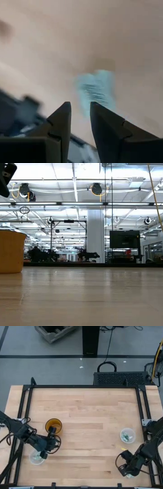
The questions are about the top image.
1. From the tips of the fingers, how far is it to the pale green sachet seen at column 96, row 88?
Looks like 45 mm.
